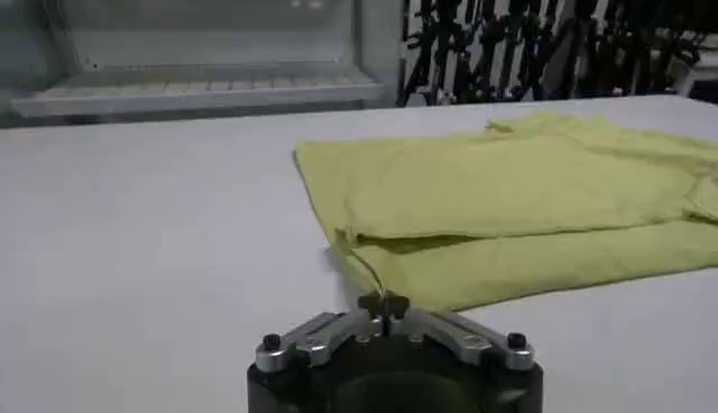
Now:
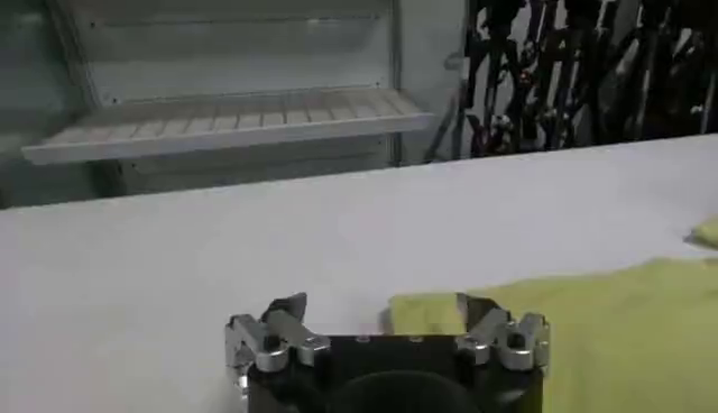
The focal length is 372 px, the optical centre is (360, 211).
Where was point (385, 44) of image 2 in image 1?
[348, 24]
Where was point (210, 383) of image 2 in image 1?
[164, 207]
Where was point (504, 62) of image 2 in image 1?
[451, 42]
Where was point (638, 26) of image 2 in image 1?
[572, 16]
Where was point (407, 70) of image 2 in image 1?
[365, 47]
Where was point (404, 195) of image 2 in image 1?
[324, 127]
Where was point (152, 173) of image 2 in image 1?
hidden
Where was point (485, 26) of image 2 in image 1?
[434, 9]
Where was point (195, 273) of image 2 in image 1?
[160, 163]
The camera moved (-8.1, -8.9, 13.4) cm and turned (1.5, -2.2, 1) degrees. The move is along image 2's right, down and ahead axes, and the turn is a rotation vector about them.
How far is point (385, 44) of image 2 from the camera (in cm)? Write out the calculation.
Same point in image 1: (348, 24)
Lens distortion: small
Without the rotation = (348, 24) rotated by (-1.5, 2.2, -1) degrees = (359, 36)
Shift in x = 359 - 385 = -26 px
Pixels from centre = 359 - 360 = -1 px
Depth = (focal length * move right - pixels from centre * move ahead) / shift = (372 * (-8.1) - (-1) * 13.4) / (-26) = (-3013.2 - (-13.4)) / (-26) = -2999.8 / (-26) = 115.4 cm
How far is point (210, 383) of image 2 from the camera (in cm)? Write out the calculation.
Same point in image 1: (164, 207)
Lens distortion: small
Without the rotation = (164, 207) rotated by (-1.5, 2.2, -1) degrees = (182, 220)
Shift in y = 220 - 383 = -163 px
Pixels from centre = 220 - 211 = 9 px
Depth = (focal length * move down - pixels from centre * move ahead) / shift = (372 * (-8.9) - 9 * 13.4) / (-163) = (-3310.8 - 120.6) / (-163) = -3431.4 / (-163) = 21.1 cm
